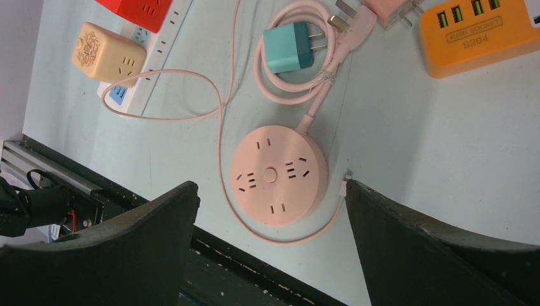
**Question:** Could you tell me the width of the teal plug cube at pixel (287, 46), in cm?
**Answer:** 4.4 cm

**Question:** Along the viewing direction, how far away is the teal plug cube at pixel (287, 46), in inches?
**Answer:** 10.4 in

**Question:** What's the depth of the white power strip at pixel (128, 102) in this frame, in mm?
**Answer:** 377 mm

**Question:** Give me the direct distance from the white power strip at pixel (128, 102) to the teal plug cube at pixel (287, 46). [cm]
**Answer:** 24.4 cm

